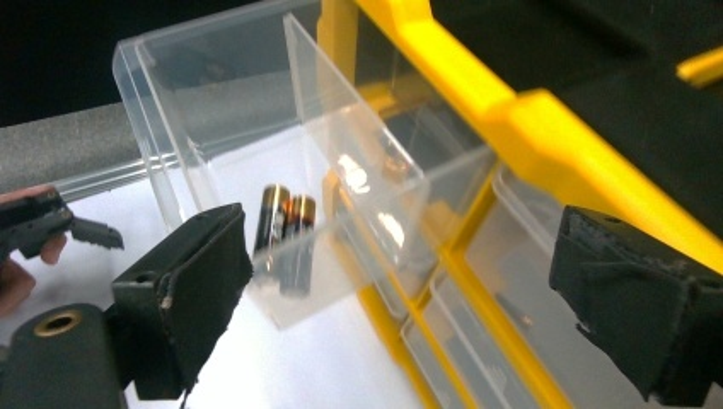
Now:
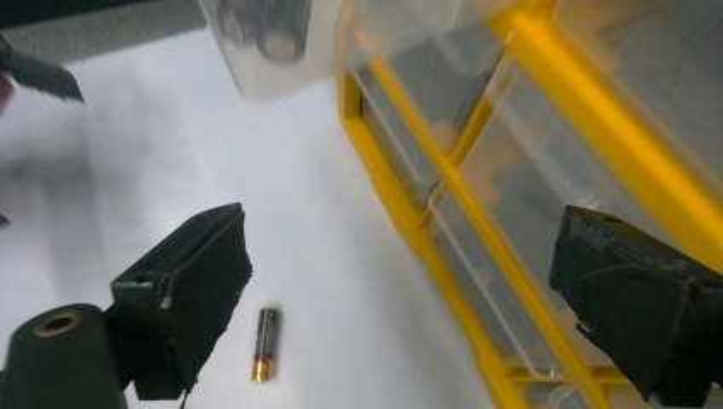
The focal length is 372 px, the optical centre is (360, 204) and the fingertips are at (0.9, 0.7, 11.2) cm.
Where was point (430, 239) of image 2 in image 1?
[406, 351]
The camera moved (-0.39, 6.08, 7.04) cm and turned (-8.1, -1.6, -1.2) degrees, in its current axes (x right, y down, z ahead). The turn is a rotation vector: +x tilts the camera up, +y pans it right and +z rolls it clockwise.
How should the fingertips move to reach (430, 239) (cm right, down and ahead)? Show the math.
Same point in image 1: (406, 351)
Lens distortion: small
Without the rotation = (406, 351) rotated by (8.1, 1.6, 1.2) degrees = (412, 294)
Disparity in y = 294 - 239 = 55 px
Pixels from centre = 294 - 204 = 90 px
Depth = (focal length * move down - pixels from centre * move ahead) / disparity = (372 * 6.08 - 90 * 7.04) / 55 = (2261.76 - 633.6) / 55 = 1628.16 / 55 = 29.6 cm
Right of the camera = (x - centre x) * depth / focal length = (430 - 360) * 29.6 / 372 = 5.6 cm
Down from the camera = (y - centre y) * depth / focal length = (239 - 204) * 29.6 / 372 = 2.8 cm
From the fingertips = (right, down, depth) - fingertips = (5.6, 2.8, 29.6) - (0.9, 0.7, 11.2) = (4.7, 2.1, 18.4) cm
Between the fingers? no
